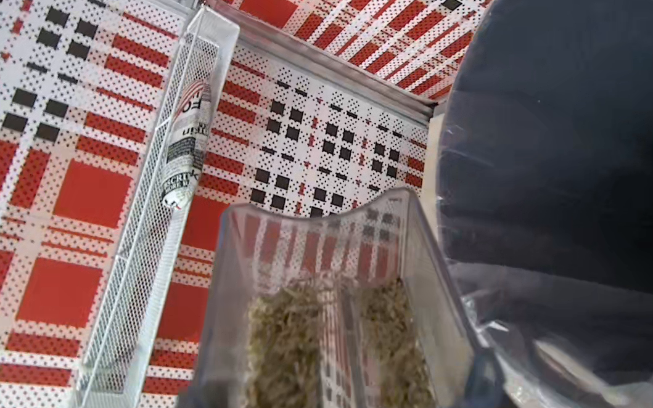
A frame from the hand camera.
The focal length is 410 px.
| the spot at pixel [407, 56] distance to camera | 67 centimeters |
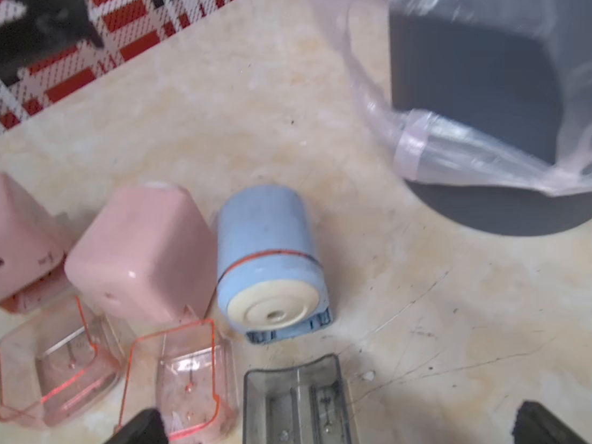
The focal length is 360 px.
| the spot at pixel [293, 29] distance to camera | 53 centimeters |
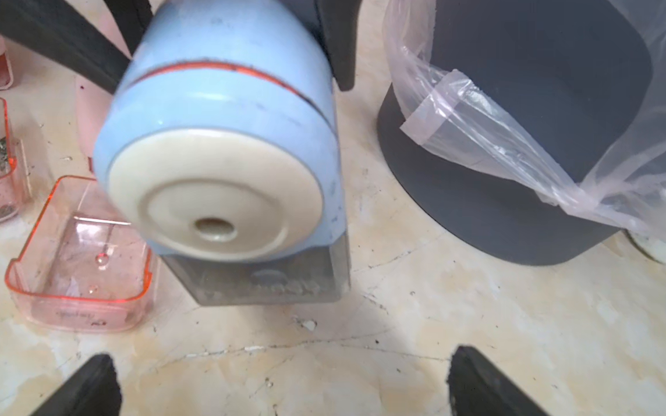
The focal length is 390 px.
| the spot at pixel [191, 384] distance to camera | 18 centimeters |
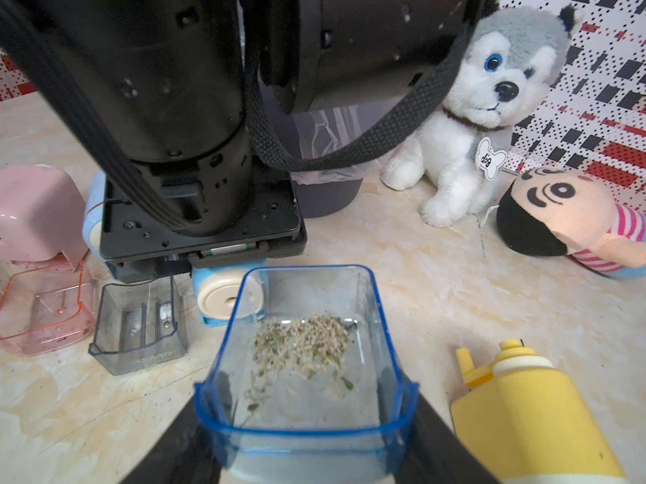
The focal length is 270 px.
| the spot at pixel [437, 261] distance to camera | 35 centimeters |
